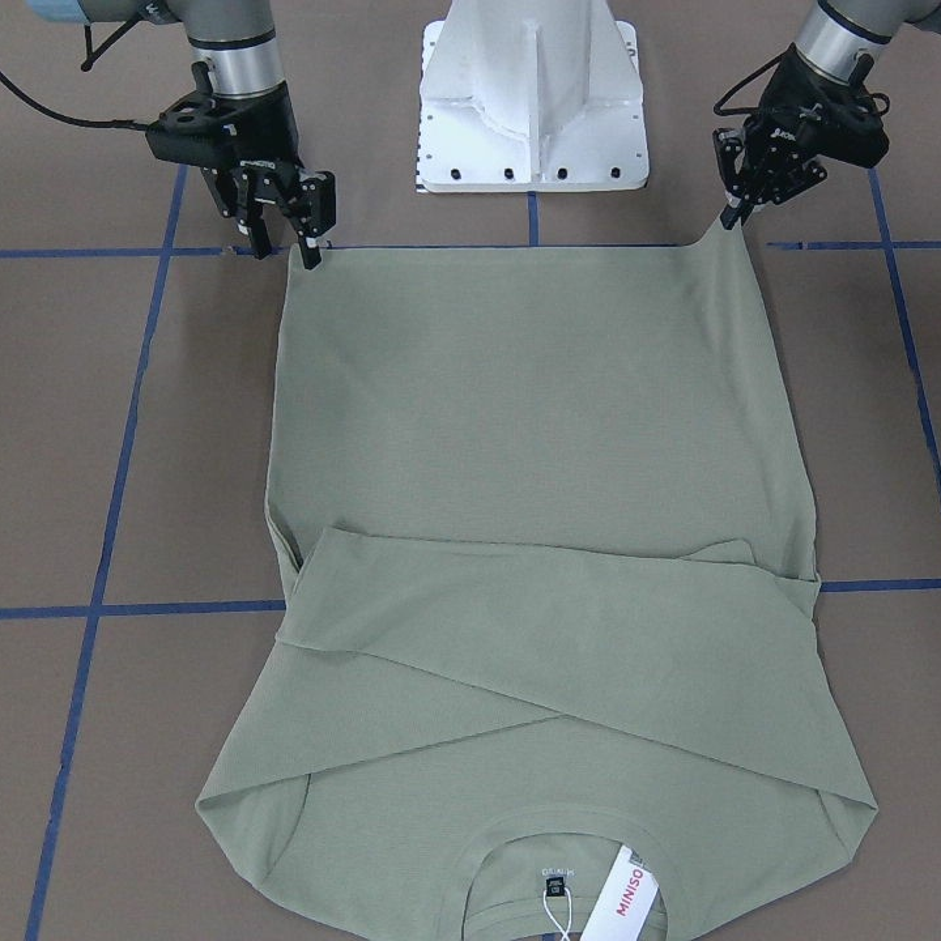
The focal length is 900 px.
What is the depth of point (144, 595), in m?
0.81
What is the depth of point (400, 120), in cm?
106.8
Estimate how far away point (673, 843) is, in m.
0.74
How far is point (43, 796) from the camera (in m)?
0.75
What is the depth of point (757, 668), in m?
0.81
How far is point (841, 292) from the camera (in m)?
1.00
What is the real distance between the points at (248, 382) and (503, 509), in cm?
29.7
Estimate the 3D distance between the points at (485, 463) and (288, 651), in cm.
25.0
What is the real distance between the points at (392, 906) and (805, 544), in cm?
47.6
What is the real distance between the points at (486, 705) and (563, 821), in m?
0.12
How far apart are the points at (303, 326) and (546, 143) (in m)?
0.34
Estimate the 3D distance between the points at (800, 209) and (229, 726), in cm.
80.0
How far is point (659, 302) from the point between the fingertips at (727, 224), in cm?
10.7
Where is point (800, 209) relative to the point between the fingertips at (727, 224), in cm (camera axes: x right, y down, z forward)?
9.7, -4.2, 9.0
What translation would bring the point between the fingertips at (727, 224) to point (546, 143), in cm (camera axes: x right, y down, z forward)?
-19.4, -11.2, 7.4
